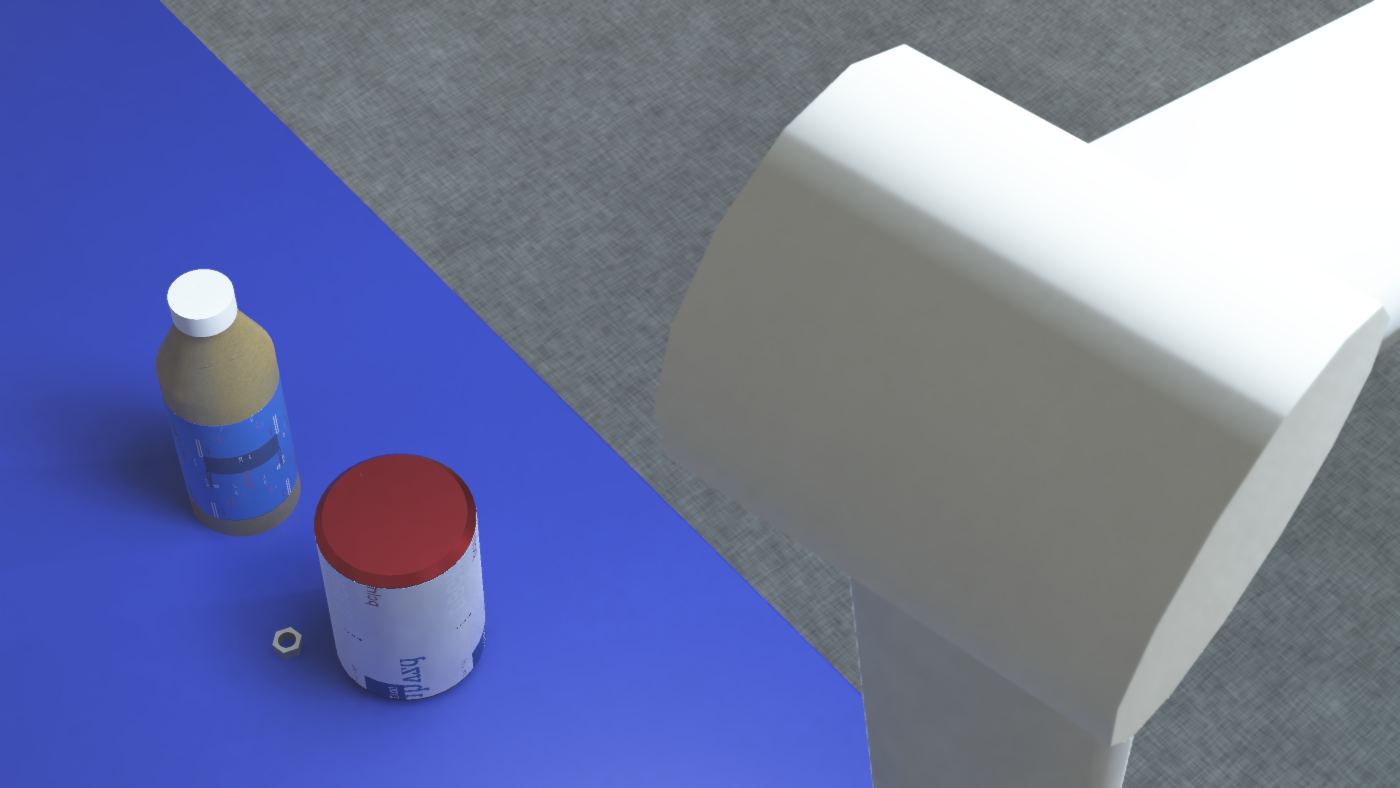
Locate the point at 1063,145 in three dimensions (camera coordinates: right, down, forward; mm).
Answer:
(67, -46, 404)

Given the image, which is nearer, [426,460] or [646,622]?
[426,460]

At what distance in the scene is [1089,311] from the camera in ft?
1.22

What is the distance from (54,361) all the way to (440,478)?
0.29 meters

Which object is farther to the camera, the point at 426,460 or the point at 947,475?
the point at 426,460

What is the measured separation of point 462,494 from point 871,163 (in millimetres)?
637

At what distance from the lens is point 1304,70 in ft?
1.59

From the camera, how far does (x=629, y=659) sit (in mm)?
1083

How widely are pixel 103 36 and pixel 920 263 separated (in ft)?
3.45

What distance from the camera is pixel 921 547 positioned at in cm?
38.9

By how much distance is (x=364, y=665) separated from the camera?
3.420 ft

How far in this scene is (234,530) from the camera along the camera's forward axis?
111.4 cm

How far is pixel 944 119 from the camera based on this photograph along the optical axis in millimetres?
398

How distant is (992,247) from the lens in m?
0.38

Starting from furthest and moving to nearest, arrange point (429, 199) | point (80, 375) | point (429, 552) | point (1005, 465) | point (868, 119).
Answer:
point (429, 199) → point (80, 375) → point (429, 552) → point (868, 119) → point (1005, 465)

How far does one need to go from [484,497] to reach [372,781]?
0.17 metres

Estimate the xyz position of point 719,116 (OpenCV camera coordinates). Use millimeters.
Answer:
(23, -324, 2557)
